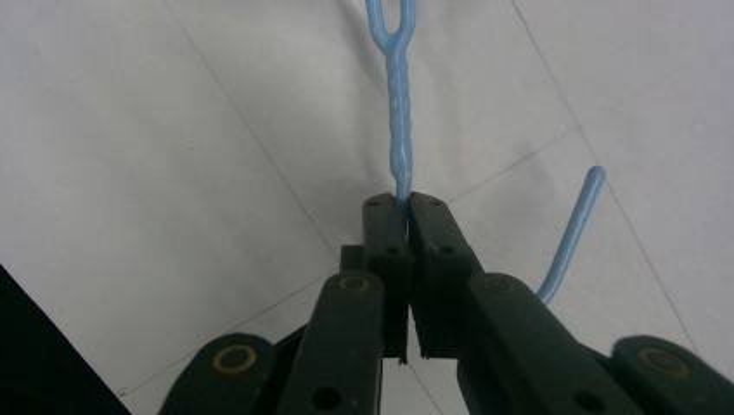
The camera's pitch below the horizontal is 78°.
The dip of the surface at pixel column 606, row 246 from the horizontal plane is 0°.
